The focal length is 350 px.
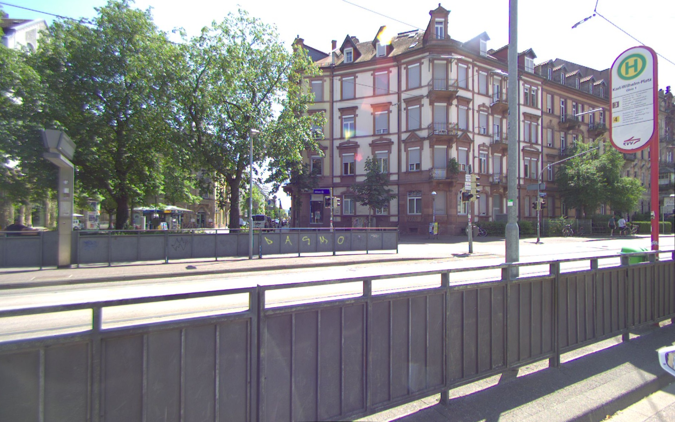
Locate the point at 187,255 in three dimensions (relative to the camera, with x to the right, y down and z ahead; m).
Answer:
(-4.68, 1.24, 10.61)

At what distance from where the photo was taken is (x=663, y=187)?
48.9 meters

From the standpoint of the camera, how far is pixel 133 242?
991cm

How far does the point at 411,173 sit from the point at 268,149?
15204 mm

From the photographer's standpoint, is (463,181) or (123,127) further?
(123,127)

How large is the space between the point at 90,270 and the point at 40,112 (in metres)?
13.1

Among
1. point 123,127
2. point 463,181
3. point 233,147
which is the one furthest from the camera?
point 233,147

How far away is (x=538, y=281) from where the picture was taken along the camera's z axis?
26.6 feet

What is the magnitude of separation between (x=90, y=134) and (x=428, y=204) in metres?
24.0

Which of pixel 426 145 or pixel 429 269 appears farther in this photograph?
pixel 426 145

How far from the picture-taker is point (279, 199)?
30013mm

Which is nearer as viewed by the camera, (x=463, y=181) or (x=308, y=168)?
(x=463, y=181)

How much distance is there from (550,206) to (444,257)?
32173mm

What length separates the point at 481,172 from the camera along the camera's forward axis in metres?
32.5

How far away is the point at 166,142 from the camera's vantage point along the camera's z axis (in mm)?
19432

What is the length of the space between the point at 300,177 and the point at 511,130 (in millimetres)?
27529

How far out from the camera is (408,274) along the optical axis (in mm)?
8913

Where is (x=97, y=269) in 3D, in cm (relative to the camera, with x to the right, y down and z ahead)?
(-590, 131, 843)

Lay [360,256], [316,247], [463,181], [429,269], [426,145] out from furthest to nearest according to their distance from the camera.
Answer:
[426,145]
[463,181]
[316,247]
[360,256]
[429,269]

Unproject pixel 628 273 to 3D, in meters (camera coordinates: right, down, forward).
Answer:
(3.39, 0.68, 4.07)

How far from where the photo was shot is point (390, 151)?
106ft

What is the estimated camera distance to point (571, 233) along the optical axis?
3039cm

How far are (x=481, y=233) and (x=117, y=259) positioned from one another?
88.0 feet
